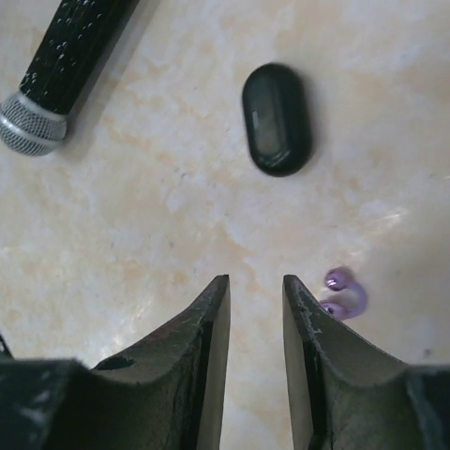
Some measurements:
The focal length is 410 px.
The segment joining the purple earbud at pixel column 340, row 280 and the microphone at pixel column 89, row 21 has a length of ten inches.
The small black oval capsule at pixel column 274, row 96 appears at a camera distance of nine inches.
